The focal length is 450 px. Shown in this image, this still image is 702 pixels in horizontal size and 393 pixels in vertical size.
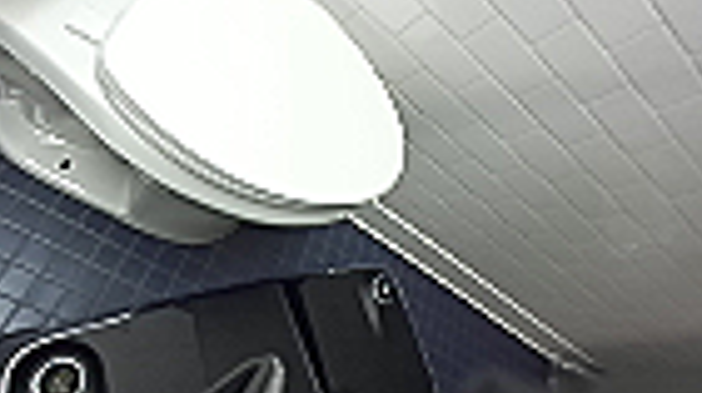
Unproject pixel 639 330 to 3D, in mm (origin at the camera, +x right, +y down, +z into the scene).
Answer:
(838, 391, 1307)

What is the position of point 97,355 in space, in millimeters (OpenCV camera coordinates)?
(-317, 199, 543)

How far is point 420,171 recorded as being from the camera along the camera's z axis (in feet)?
3.361

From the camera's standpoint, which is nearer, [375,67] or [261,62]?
[261,62]

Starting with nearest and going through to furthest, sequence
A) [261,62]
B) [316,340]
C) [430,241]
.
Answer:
[261,62], [316,340], [430,241]

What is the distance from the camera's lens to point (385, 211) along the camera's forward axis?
47.16 inches

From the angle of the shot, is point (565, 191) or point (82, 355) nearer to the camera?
point (82, 355)

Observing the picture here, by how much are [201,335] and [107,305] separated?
10.16 inches

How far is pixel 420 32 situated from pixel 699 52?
397 millimetres

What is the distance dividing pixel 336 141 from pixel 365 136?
63 mm

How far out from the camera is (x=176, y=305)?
0.681 meters

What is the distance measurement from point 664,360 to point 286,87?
4.816 feet

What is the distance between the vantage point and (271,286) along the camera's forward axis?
787mm

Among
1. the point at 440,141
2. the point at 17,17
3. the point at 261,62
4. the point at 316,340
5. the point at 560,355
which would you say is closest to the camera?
the point at 17,17

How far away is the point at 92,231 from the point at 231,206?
44.4 cm

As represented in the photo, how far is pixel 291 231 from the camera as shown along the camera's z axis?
1.120 meters

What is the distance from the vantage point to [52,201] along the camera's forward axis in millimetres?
811

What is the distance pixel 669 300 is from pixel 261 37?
118.5 cm

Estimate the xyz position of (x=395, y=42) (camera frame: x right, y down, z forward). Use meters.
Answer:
(0.076, -0.265, 0.769)

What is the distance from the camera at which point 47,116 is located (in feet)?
2.621

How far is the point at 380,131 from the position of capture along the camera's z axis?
704mm

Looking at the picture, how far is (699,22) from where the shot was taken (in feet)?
2.015
